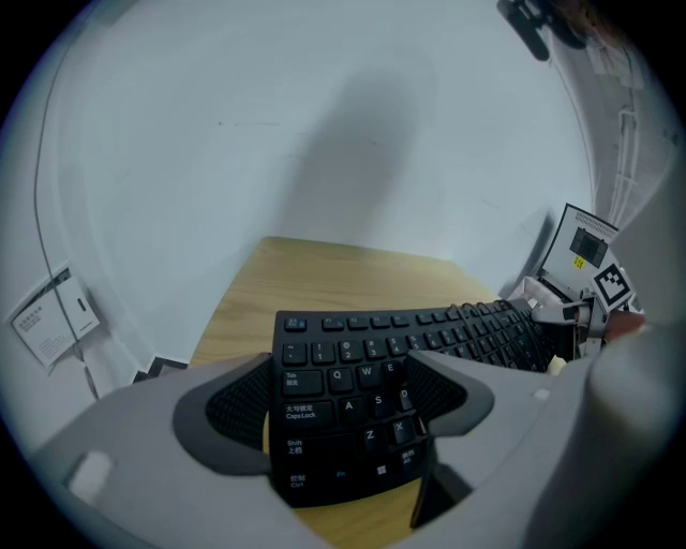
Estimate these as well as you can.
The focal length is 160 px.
Measured from the camera, pixel (297, 298) is 21 cm away.
The range from the camera to the keyboard at (354, 353) is 10 cm.
Pixel (325, 401) is at a depth of 8 cm.
The depth of pixel (239, 331) is 15 cm.
The distance from the camera to pixel (333, 409) is 8 cm.
